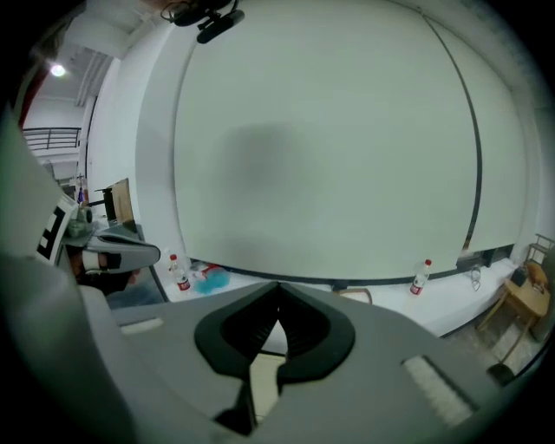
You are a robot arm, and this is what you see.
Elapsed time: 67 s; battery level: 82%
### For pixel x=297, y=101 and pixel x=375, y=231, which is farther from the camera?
pixel x=375, y=231

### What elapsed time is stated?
The stated elapsed time is 67 s.

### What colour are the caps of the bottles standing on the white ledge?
The bottle caps are red.

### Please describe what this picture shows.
A wide-angle view from a grey gripper shows an indoor space with a large pale panel, a white ledge holding two bottles and some other items, and a wooden chair at the right.

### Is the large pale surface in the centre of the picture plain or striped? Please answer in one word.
Plain

